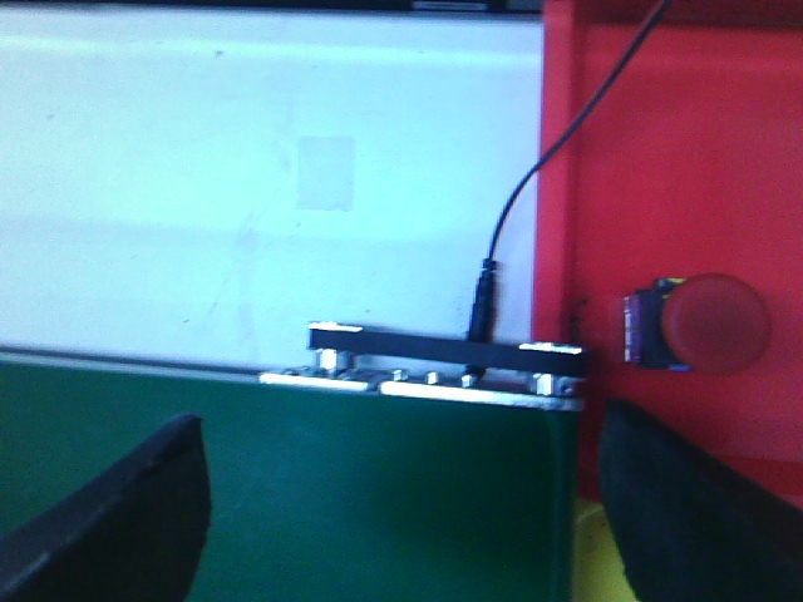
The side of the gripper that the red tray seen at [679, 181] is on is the right.
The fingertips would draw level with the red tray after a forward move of 8.5 in.
